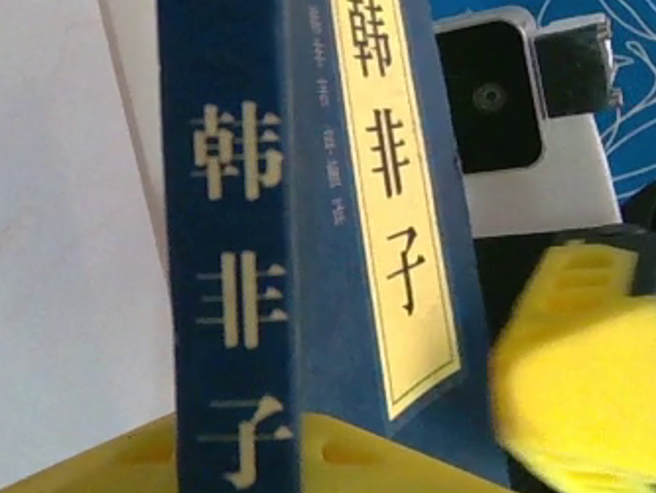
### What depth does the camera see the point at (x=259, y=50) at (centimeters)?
4.7 cm.

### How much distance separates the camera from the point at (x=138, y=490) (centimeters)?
7.3 cm.

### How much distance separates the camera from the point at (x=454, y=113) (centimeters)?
21.9 cm.

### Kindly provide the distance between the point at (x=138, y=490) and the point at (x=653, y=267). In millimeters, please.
124 mm.

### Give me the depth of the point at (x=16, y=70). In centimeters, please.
51.1 cm.

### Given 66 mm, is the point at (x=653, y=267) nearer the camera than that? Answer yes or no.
No.

